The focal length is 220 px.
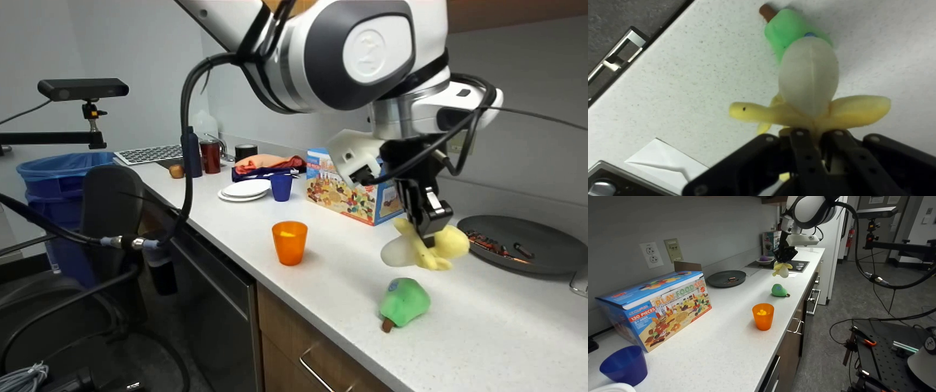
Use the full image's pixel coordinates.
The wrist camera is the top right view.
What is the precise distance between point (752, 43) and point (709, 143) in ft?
0.668

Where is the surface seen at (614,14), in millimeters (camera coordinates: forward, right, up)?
(1095, -743, 418)

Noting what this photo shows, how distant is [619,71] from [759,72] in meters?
0.195

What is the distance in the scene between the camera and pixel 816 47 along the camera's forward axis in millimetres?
149

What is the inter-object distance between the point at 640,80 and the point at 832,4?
26.9 cm

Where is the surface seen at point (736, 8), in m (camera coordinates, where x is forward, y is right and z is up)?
(0.250, -0.029, 0.103)

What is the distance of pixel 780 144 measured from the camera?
123 millimetres

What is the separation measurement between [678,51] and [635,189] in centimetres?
33.5

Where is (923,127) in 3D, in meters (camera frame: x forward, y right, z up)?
(0.400, 0.303, -0.055)

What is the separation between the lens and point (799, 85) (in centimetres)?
14.3

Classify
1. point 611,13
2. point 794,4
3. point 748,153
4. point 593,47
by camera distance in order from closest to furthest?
point 748,153
point 794,4
point 611,13
point 593,47

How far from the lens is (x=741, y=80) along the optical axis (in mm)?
310

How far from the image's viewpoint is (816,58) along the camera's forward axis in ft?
0.474

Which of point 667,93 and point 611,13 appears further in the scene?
point 611,13

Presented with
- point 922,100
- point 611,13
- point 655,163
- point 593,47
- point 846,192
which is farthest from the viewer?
point 593,47

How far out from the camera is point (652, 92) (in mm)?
312

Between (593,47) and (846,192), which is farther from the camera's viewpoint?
(593,47)

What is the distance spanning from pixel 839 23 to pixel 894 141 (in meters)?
0.194

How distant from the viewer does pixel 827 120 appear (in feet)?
0.459

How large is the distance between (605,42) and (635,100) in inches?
44.33

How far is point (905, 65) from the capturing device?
0.312m

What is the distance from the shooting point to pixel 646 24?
1134 millimetres

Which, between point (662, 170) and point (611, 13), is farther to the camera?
point (611, 13)
